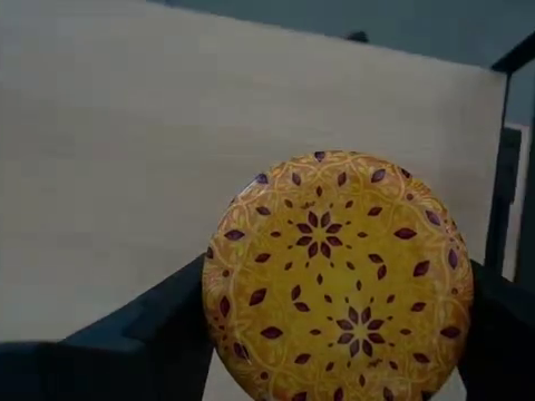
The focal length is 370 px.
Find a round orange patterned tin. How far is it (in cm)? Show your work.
Position in the image: (339, 277)
Endpoints: (202, 275), (472, 275)
Size in the image = 472 - 202 = 270 px
Actual size ≈ 5.7 cm
Depth = focal length · actual size / size in the image = 370 · 5.7 / 270 = 7.8 cm
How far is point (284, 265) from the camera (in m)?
0.08
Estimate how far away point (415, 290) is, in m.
0.07
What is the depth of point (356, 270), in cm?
7.6
